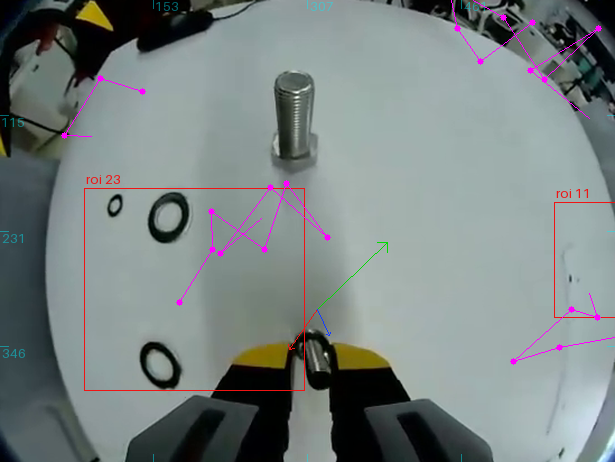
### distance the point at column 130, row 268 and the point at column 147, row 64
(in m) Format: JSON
{"result_m": 0.25}

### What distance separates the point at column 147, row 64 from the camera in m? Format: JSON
{"result_m": 0.19}

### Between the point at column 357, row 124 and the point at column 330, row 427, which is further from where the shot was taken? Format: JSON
{"result": "point at column 357, row 124"}

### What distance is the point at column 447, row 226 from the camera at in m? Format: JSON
{"result_m": 0.15}

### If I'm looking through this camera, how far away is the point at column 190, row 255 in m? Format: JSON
{"result_m": 0.14}

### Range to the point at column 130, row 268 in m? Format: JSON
{"result_m": 0.13}

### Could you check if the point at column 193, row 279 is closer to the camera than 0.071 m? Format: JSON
{"result": false}

